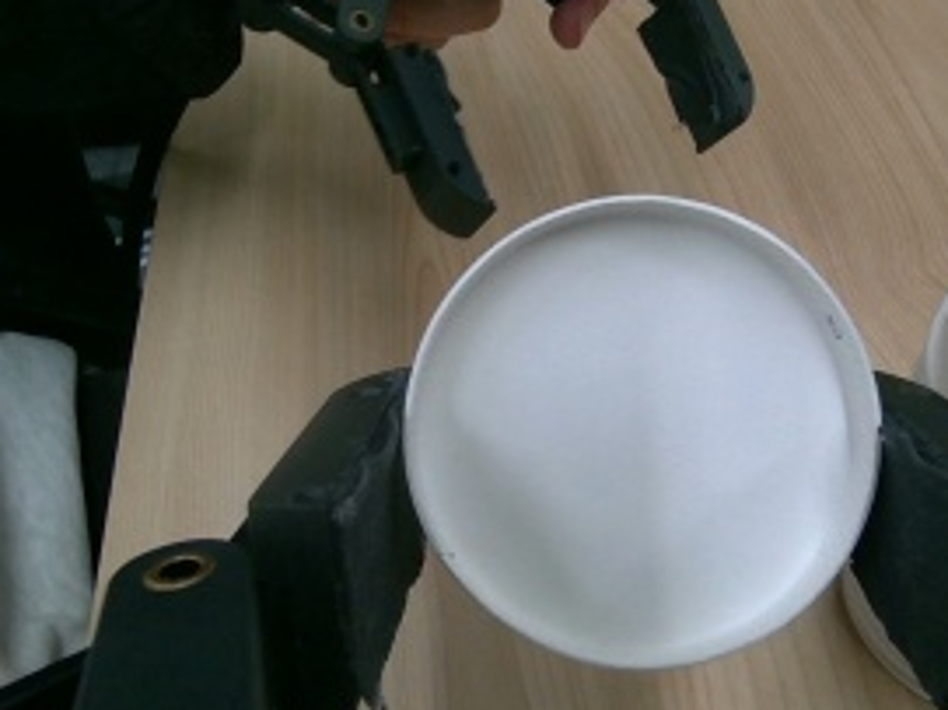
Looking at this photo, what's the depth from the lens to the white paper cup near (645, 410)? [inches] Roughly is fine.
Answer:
3 inches from the camera.
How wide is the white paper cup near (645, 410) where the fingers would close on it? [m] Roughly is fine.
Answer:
Looks like 0.05 metres.
